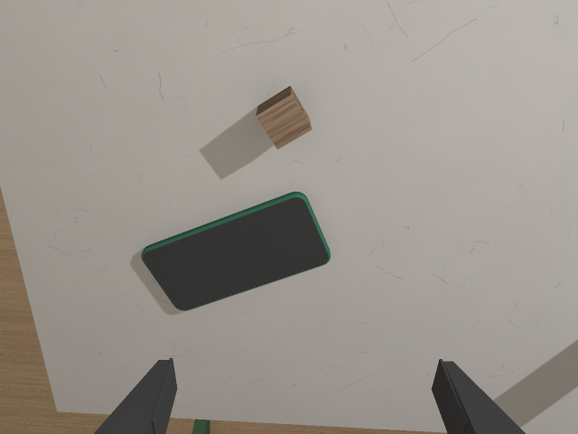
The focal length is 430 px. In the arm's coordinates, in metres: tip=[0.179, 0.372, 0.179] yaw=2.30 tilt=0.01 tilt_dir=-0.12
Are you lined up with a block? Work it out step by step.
Block: pixel (284, 117)
Where the gripper would land: (294, 162)
Error right in the picture ≈ -0.009 m
Error up in the picture ≈ 0.041 m
Picture right, in the arm's axes = (cos(yaw), sin(yaw)) = (cos(2.30), sin(2.30)) = (-0.666, 0.746)
Picture up, in the arm's axes = (-sin(yaw), cos(yaw)) = (-0.746, -0.666)
Move = error right × picture right + error up × picture up = -0.009 × (-0.666, 0.746) + 0.041 × (-0.746, -0.666) = (-0.025, -0.034) m
New position = tip + move = (0.179, 0.372) + (-0.025, -0.034) = (0.154, 0.338) m
Length of the move = √((-0.025)² + (-0.034)²) = 0.042 m
Lined up (within 0.02 m)? 0.042 ≥ 0.02, so no
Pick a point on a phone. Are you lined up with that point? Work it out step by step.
Phone: pixel (238, 252)
Where the gripper would land: (294, 162)
Error right in the picture ≈ -0.043 m
Error up in the picture ≈ -0.077 m
Picture right, in the arm's axes = (cos(yaw), sin(yaw)) = (cos(2.30), sin(2.30)) = (-0.666, 0.746)
Picture up, in the arm's axes = (-sin(yaw), cos(yaw)) = (-0.746, -0.666)
Move = error right × picture right + error up × picture up = -0.043 × (-0.666, 0.746) + (-0.077) × (-0.746, -0.666) = (0.086, 0.019) m
New position = tip + move = (0.179, 0.372) + (0.086, 0.019) = (0.265, 0.391) m
Length of the move = √(0.086² + 0.019²) = 0.088 m
Lined up (within 0.02 m)? 0.088 ≥ 0.02, so no
